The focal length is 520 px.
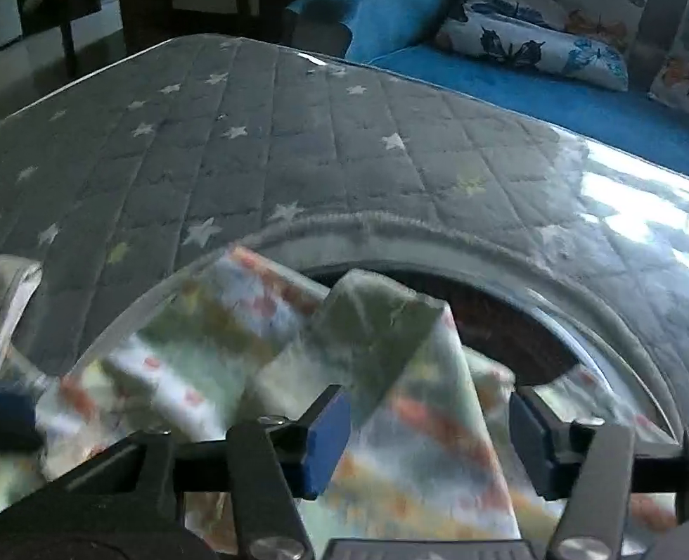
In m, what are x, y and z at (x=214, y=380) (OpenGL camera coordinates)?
(-0.066, -0.050, -0.253)

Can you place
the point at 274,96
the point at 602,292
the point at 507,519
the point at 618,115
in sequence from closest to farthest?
the point at 507,519 → the point at 602,292 → the point at 274,96 → the point at 618,115

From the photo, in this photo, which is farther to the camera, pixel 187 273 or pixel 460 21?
pixel 460 21

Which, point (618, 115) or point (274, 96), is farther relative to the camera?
point (618, 115)

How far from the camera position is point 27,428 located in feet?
0.603

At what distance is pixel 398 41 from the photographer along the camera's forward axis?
4.727 ft

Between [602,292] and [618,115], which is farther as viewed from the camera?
[618,115]

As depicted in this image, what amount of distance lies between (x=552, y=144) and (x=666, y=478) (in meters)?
0.384

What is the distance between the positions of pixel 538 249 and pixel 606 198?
0.091 metres

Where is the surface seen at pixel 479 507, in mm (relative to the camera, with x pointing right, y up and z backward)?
(52, -93, -193)

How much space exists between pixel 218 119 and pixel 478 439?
374 mm

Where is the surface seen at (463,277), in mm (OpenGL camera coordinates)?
(69, 1, -299)

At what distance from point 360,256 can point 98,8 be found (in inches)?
181.41

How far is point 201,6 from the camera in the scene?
268.4 centimetres

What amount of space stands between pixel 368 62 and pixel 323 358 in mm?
1273

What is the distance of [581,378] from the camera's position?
0.240 meters

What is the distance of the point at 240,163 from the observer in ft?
1.311

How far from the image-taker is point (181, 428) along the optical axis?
0.751 ft

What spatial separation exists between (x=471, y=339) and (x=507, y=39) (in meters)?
1.391

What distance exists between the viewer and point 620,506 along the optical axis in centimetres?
6.1

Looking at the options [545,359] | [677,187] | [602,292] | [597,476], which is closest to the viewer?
[597,476]

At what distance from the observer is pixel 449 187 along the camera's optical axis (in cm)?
36.5

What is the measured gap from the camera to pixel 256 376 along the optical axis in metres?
0.254
